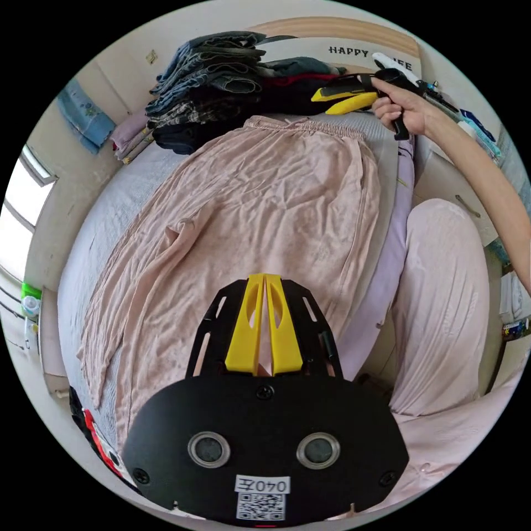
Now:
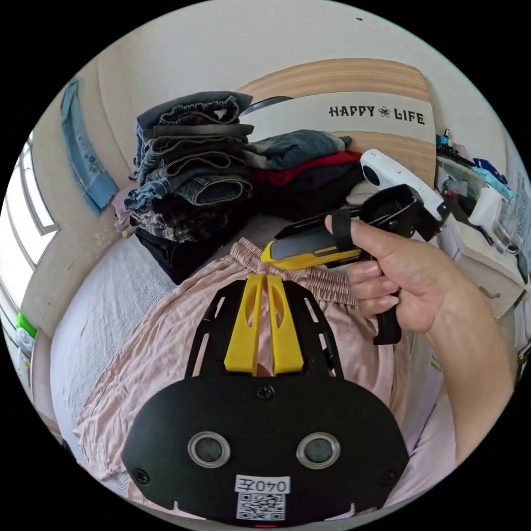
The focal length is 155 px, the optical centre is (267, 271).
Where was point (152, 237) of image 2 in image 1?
[174, 127]
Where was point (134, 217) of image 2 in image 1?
[152, 121]
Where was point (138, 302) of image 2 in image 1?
[156, 180]
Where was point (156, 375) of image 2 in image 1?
[180, 200]
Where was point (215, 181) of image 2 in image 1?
[237, 78]
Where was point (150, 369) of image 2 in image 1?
[174, 200]
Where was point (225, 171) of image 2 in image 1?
[244, 75]
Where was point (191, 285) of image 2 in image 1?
[213, 144]
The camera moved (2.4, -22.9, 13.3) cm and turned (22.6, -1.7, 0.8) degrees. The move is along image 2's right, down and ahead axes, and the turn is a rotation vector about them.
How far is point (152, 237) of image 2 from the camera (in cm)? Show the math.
Match in image 1: (174, 127)
Lens distortion: too large to triangulate
Depth ≈ 39.1 cm
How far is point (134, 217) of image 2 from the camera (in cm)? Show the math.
Match in image 1: (152, 121)
Lens distortion: too large to triangulate
Depth ≈ 41.6 cm
